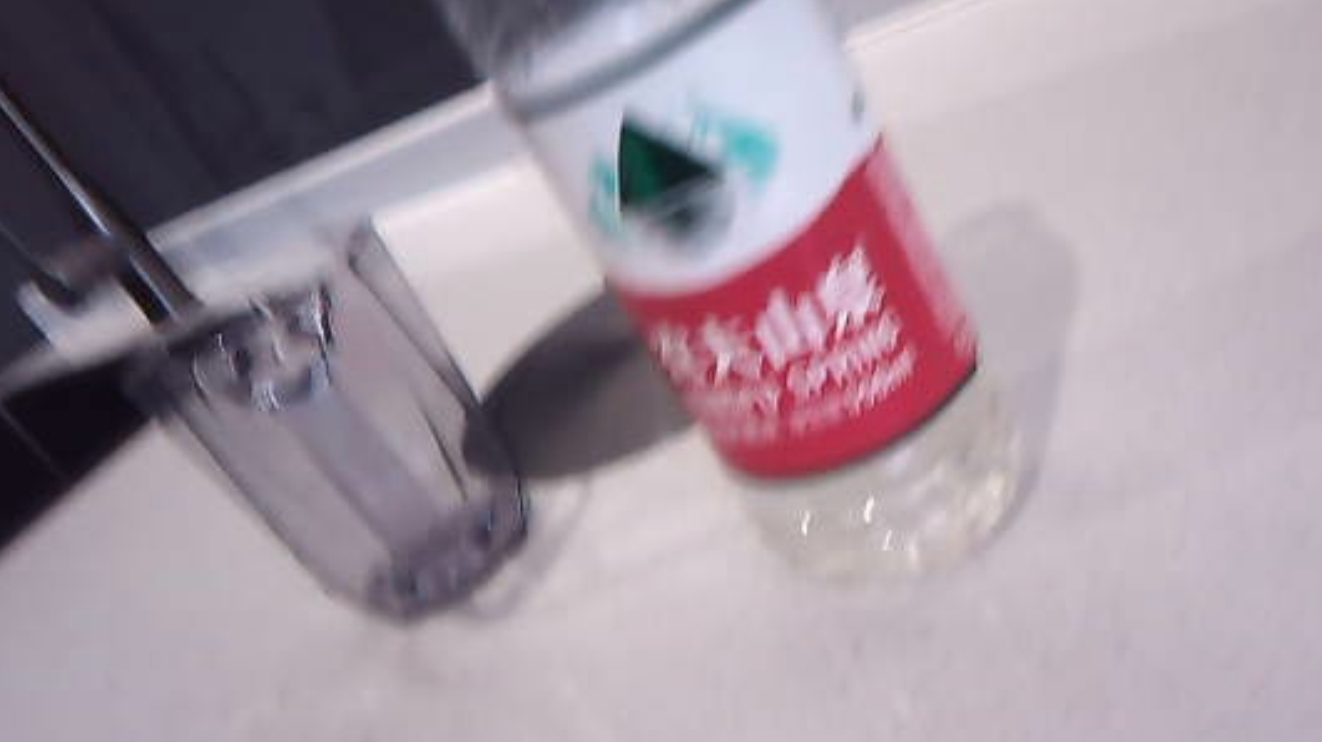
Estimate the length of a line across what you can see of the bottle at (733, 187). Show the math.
Actual size: about 5.9 cm
Endpoints: (598, 255), (870, 119)
Apparent size = sqrt((870 - 598)^2 + (255 - 119)^2) = 304 px
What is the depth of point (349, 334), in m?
0.31
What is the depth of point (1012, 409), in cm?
29.7
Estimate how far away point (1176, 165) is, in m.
0.36
